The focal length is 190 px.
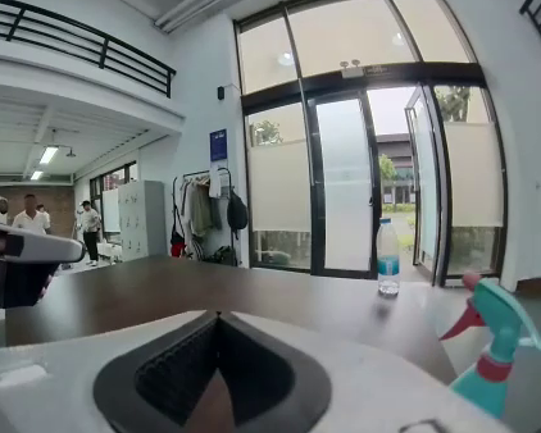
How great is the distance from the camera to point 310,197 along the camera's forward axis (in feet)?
8.260

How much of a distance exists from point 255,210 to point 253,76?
2.085m

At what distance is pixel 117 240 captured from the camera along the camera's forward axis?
4.056 meters

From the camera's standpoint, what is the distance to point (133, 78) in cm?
203.9

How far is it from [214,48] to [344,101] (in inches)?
86.62

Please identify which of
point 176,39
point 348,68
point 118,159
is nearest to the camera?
point 348,68

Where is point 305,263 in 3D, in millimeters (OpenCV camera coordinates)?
(489, 631, 2669)

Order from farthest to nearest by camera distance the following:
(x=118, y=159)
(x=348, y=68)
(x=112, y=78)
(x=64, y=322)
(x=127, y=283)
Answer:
1. (x=118, y=159)
2. (x=348, y=68)
3. (x=112, y=78)
4. (x=127, y=283)
5. (x=64, y=322)

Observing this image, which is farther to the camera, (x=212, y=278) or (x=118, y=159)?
(x=118, y=159)

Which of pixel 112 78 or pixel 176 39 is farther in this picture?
pixel 176 39

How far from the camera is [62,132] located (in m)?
1.935

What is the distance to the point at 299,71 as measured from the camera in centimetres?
238.7

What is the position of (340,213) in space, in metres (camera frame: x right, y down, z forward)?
(0.874, -0.039, 2.465)

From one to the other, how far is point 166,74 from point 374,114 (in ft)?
10.924

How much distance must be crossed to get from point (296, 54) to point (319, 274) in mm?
3067

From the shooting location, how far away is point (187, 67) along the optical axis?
8.693ft

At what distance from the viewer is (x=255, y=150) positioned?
2.751 m

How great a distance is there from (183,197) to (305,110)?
1961mm

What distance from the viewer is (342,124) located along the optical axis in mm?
2360

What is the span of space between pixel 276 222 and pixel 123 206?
8.809 ft

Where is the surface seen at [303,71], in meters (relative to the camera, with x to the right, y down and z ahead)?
(0.542, -1.991, 2.389)

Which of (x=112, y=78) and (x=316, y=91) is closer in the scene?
(x=112, y=78)

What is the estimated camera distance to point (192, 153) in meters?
2.738
